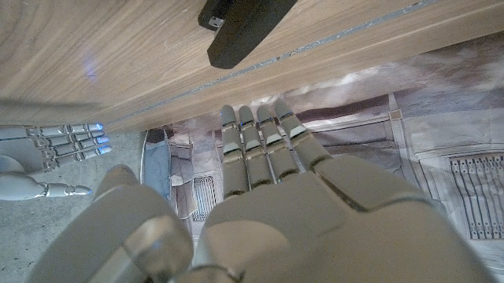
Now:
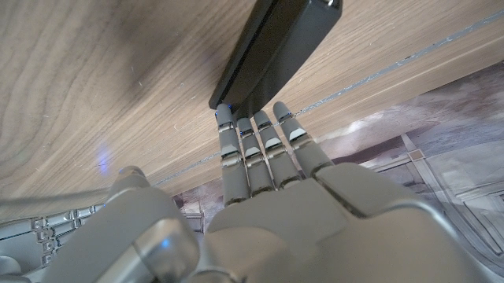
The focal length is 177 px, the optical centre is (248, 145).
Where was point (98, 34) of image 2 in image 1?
out of view
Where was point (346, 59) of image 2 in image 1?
out of view
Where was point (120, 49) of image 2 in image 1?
out of view
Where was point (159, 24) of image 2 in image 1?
out of view
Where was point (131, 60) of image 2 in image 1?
out of view
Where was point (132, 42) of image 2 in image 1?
out of view
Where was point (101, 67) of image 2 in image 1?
out of view
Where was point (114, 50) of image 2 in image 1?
out of view
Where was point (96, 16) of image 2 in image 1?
out of view
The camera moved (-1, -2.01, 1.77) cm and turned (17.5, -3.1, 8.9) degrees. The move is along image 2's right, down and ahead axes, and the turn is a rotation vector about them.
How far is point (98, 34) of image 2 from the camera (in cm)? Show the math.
In image 1: out of view, so can't triangulate
Depth by eye ≈ 9.3 cm
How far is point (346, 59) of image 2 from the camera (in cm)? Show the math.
In image 1: out of view, so can't triangulate
Depth by eye ≈ 16.5 cm
